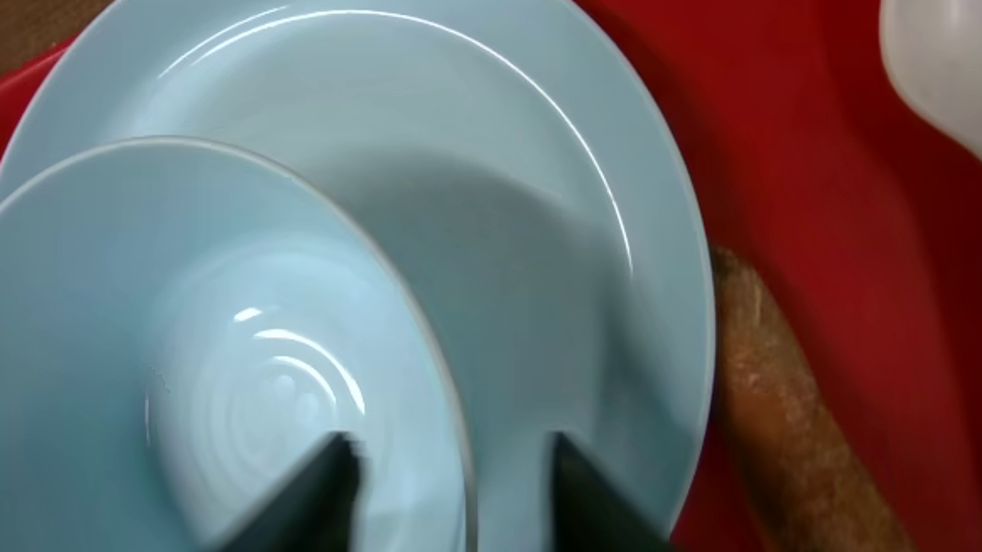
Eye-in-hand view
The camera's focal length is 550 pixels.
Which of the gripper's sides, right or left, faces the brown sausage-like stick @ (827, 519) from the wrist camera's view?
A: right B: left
A
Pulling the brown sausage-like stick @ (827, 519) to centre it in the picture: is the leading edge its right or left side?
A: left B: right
A
